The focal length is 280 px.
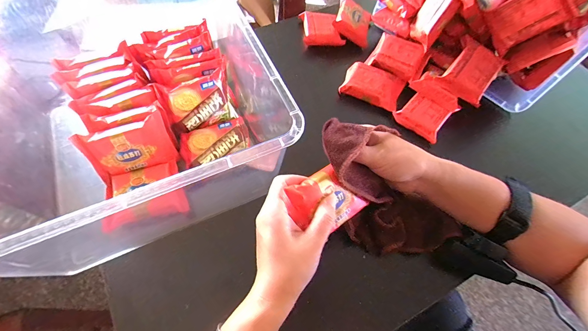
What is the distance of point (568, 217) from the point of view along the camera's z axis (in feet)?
0.97

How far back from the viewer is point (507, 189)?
296mm

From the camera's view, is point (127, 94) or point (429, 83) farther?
point (429, 83)

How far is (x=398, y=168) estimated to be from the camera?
0.29 metres

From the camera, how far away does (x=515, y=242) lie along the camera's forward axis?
0.29m

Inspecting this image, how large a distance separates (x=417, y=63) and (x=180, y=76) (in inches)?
13.91

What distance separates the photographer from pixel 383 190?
31.8 centimetres

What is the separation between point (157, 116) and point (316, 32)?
12.09 inches

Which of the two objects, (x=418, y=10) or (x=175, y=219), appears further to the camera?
(x=418, y=10)

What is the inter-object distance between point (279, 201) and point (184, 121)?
0.644ft

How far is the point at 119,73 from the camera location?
14.14 inches

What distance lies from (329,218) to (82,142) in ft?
0.93

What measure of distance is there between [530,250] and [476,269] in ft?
0.18

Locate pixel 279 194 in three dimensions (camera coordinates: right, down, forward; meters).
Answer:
(-0.013, 0.027, 0.265)

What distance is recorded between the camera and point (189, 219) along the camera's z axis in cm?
35.4

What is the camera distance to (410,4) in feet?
1.50

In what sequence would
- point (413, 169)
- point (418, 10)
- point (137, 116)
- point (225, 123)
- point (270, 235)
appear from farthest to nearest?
point (418, 10) > point (225, 123) > point (137, 116) > point (413, 169) > point (270, 235)

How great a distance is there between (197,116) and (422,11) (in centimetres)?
38.5

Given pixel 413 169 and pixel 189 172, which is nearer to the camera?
pixel 189 172

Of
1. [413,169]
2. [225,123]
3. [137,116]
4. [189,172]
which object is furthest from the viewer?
[225,123]

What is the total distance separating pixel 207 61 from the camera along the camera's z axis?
1.228 ft

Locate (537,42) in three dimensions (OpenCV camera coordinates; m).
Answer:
(0.310, -0.156, 0.357)

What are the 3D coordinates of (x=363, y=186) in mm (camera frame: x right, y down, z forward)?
(75, 22, 302)
